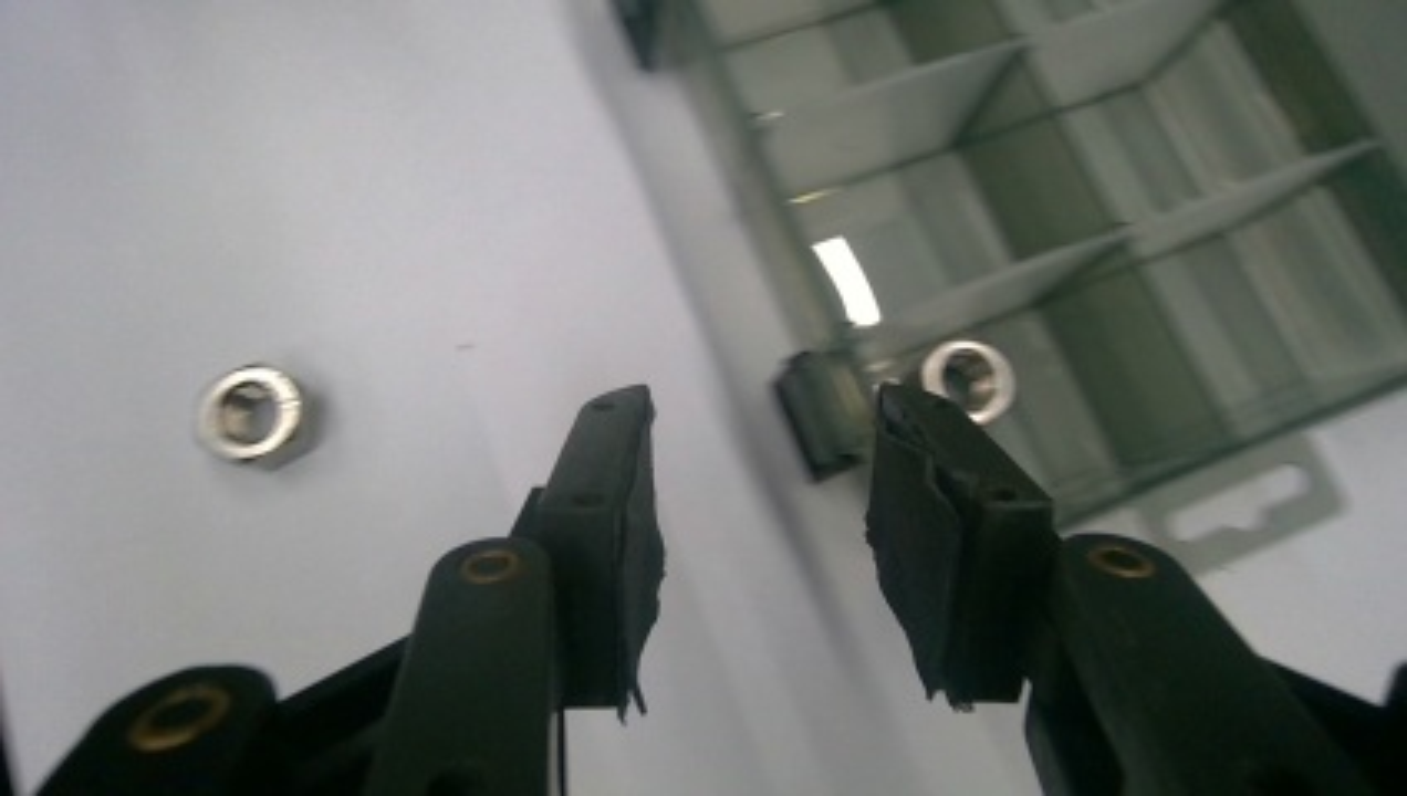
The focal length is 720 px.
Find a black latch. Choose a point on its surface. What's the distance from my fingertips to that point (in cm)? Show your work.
Where the fingertips would meet: at (759, 439), depth ≈ 11.2 cm
Black latch: at (814, 409), depth ≈ 15.0 cm
Forward = object depth - fingertip depth = 15.0 - 11.2 = 3.8 cm
Right of the fingertips ≈ 1.4 cm
Down from the fingertips ≈ -0.4 cm
Straight-line distance = √(forward² + right² + down²) = √(3.8² + 1.4² + (-0.4)²) = 4.1 cm
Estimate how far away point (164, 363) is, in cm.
17.1
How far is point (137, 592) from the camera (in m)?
0.160
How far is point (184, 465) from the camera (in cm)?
16.6
